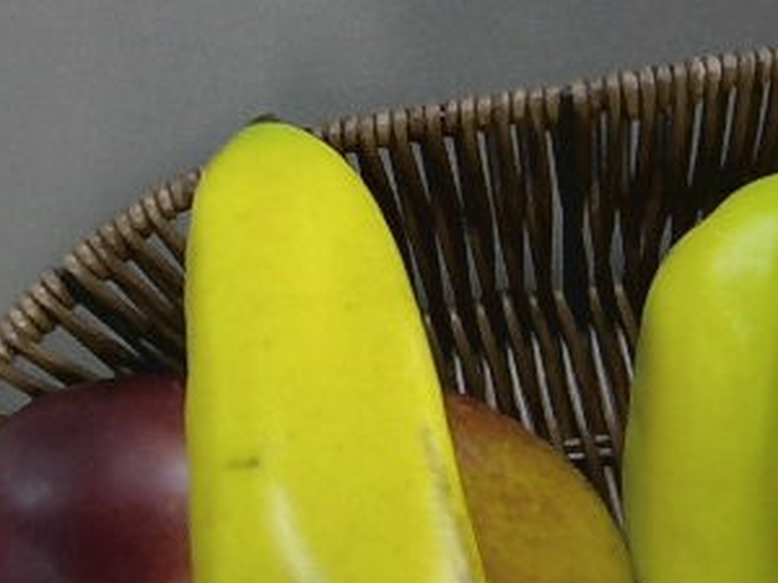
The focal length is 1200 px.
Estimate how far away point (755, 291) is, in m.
0.20
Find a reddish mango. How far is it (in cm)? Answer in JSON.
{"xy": [79, 548], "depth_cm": 20.8}
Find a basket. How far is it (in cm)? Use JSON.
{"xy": [522, 141], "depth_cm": 23.2}
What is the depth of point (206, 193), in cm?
19.8
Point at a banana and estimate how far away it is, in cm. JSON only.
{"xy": [325, 568], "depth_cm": 14.7}
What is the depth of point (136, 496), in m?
0.21
